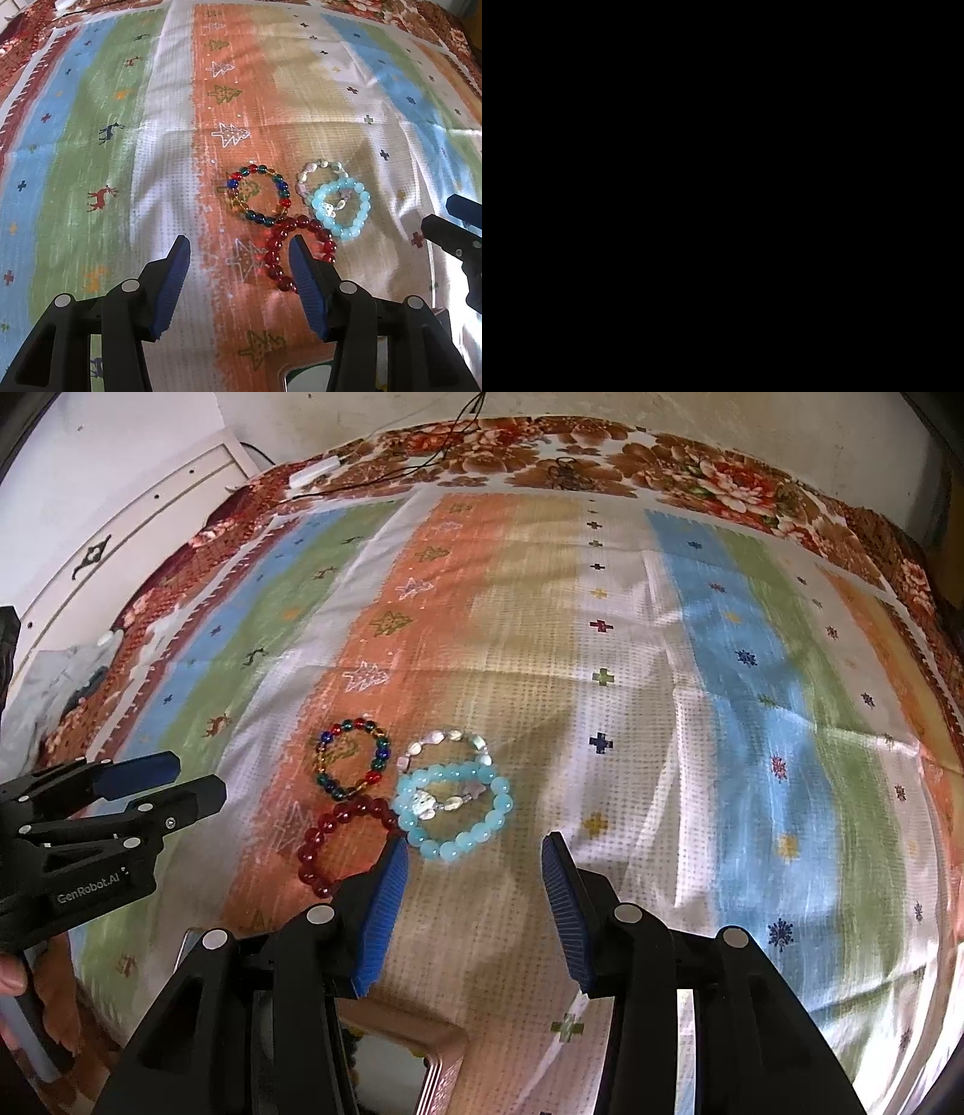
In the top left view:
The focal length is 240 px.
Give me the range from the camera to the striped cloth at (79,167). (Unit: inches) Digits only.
8.8
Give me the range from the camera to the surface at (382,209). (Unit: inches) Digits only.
9.1
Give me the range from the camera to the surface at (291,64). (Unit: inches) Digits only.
12.9
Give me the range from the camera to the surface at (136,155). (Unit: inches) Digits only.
9.3
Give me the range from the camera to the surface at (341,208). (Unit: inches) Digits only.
9.0
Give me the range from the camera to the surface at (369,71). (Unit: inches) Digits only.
13.7
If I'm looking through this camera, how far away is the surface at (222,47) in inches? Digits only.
13.3
